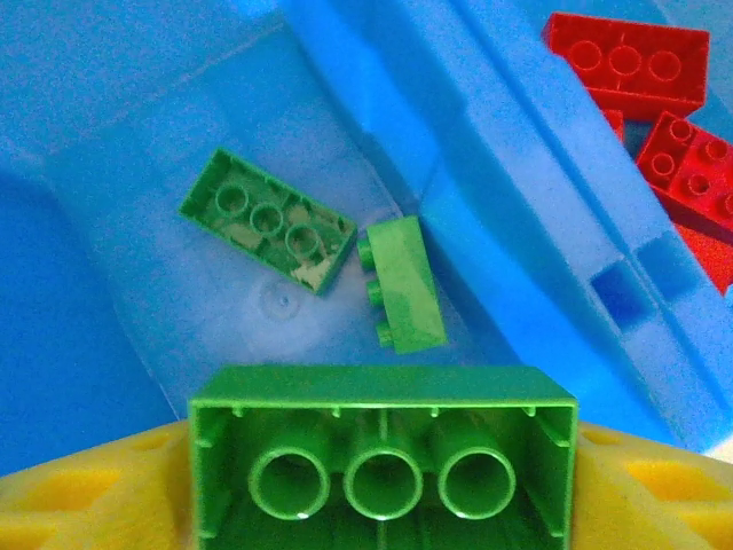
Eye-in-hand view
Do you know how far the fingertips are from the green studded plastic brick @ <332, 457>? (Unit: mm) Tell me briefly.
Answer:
About 13 mm straight-line.
